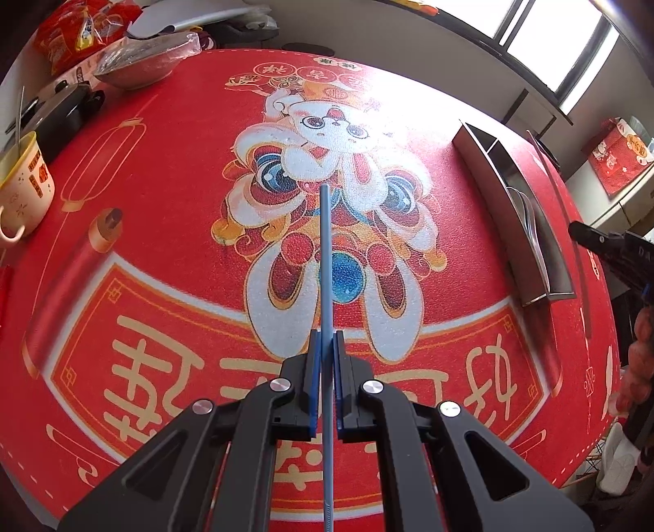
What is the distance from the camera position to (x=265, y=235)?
18.0cm

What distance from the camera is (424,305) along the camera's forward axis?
18.3cm

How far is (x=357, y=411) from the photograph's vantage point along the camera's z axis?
0.071 meters

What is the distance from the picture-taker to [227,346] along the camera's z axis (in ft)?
0.468

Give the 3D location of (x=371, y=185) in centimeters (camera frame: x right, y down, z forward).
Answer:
(4.4, -8.2, 22.6)

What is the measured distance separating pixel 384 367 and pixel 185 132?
29.5cm

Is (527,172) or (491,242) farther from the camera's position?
(527,172)

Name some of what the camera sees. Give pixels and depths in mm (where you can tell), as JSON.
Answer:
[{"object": "red mat", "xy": [164, 205], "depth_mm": 173}, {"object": "blue chopstick", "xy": [325, 254], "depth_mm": 142}, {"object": "windows", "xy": [560, 45]}]

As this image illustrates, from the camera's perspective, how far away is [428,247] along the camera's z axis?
20.9 centimetres

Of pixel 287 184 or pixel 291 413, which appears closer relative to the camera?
pixel 291 413

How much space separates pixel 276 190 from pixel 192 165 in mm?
88

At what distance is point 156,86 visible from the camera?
0.833 feet

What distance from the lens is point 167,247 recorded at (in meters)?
0.159

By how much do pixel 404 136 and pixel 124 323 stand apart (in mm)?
356

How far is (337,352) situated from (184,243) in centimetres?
13.6

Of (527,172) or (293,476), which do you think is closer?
(293,476)

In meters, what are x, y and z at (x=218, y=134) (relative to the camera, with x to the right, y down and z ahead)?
(-0.112, -0.144, 0.219)

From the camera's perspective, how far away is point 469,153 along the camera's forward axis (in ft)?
0.922
